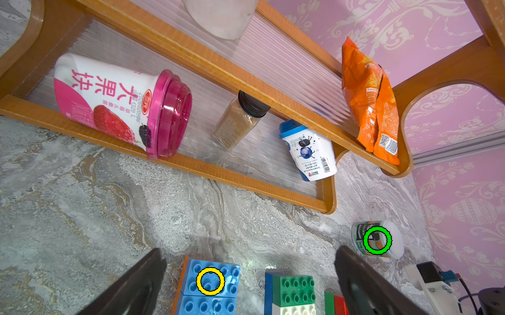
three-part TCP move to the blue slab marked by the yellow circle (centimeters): 5 to the left, 12 down, 6 forward
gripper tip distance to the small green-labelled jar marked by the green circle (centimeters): 38
